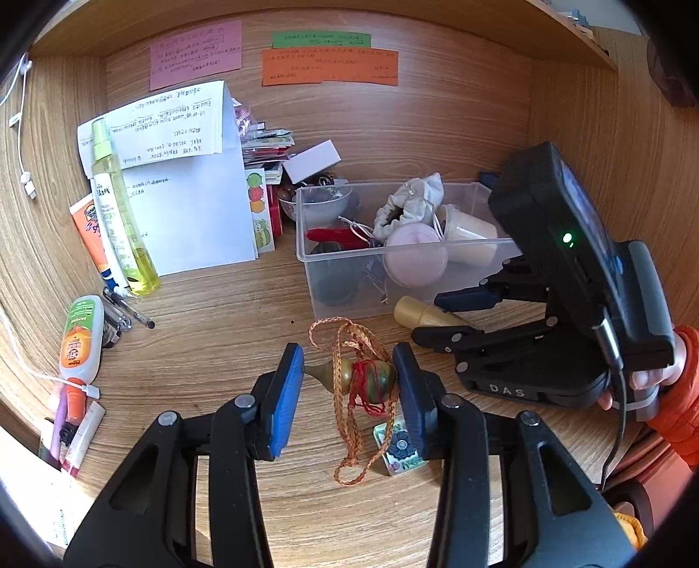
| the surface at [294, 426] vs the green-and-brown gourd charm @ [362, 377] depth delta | 5.9 centimetres |
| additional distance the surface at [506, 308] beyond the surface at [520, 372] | 14.1 centimetres |
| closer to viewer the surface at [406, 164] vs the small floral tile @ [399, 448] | The small floral tile @ [399, 448] |
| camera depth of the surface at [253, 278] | 28.7 centimetres |
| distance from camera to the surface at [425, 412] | 7.0 centimetres |
